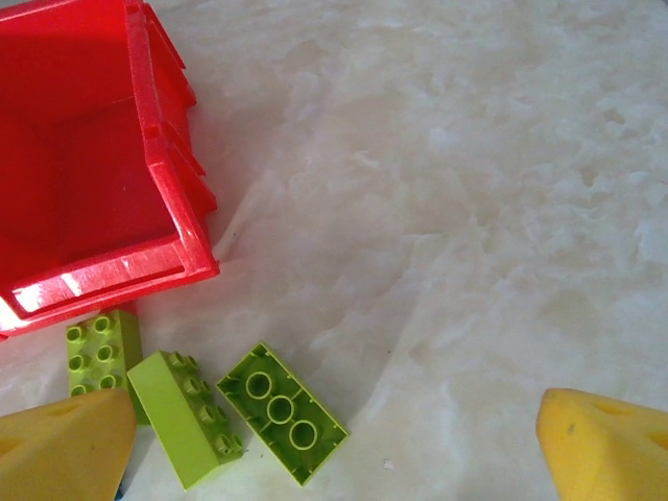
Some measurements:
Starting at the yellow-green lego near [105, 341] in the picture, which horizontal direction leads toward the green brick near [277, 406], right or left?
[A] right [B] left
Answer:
A
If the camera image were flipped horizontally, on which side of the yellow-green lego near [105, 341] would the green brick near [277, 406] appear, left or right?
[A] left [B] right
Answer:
A
